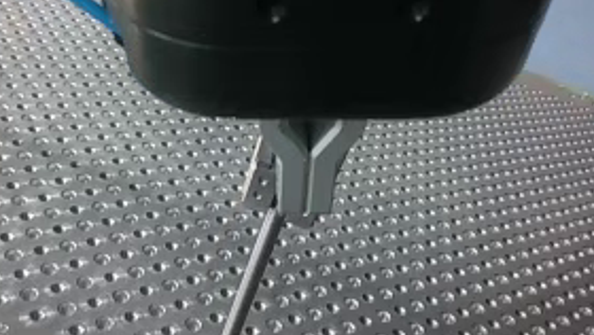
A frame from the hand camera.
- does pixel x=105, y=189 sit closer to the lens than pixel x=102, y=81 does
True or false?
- true
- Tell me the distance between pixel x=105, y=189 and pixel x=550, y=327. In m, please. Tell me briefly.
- Around 0.296 meters.
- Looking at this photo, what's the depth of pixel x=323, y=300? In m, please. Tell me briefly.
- About 0.379 meters.
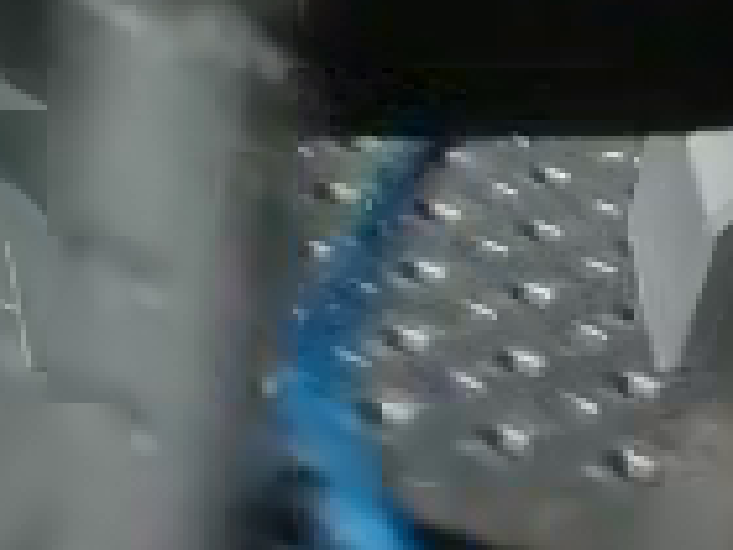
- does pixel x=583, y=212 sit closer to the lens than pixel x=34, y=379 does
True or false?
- false
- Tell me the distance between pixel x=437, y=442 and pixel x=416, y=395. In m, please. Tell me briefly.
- Around 0.012 meters.
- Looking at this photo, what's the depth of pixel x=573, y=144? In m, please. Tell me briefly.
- About 0.340 meters.
